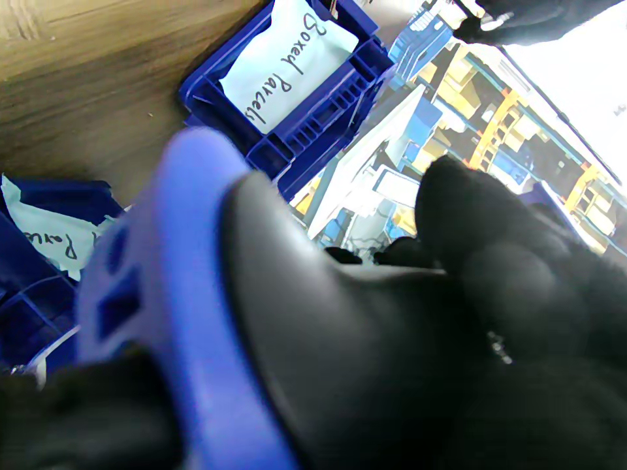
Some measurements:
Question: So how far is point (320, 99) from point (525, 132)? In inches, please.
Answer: 37.2 in.

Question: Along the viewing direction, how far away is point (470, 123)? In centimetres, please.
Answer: 99.8 cm.

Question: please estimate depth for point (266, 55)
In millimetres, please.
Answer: 370 mm.

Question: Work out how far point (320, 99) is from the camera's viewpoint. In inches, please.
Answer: 14.5 in.

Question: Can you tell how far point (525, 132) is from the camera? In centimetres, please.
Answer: 106.6 cm.

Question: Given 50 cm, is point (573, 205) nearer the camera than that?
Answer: No.

